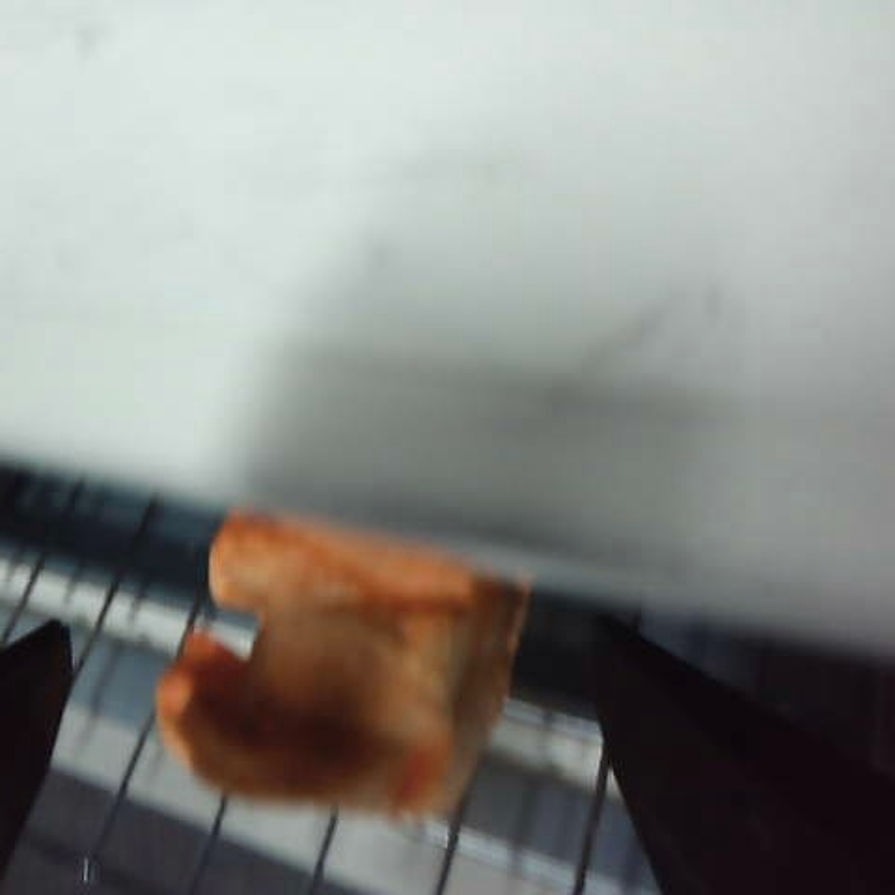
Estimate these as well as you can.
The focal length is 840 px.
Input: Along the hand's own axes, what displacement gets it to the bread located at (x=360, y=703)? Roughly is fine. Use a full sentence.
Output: For the jaws to reach the bread located at (x=360, y=703), they need to travel 0cm right, 1cm down and 0cm back.
